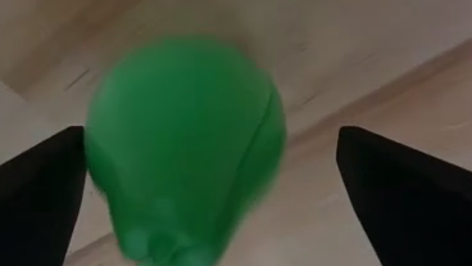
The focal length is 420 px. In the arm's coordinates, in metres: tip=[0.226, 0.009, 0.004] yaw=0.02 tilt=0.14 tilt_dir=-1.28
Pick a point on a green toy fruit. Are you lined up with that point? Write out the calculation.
Green toy fruit: at (185, 154)
Where the gripper would land: (215, 149)
Error right in the image ~ -0.010 m
Error up in the image ~ 0.016 m
Image right, in the arm's axes = (cos(yaw), sin(yaw)) = (cos(0.02), sin(0.02)) = (1.000, 0.020)
Image up, in the arm's axes = (-sin(yaw), cos(yaw)) = (-0.020, 1.000)
Move = error right * image right + error up * image up = -0.010 * (1.000, 0.020) + 0.016 * (-0.020, 1.000) = (-0.010, 0.016) m
Target = tip + move = (0.226, 0.009) + (-0.010, 0.016) = (0.216, 0.025) m
Distance to move = sqrt((-0.010)**2 + 0.016**2) = 0.019 m
Lined up (within 0.02 m)? 0.019 < 0.02, so yes
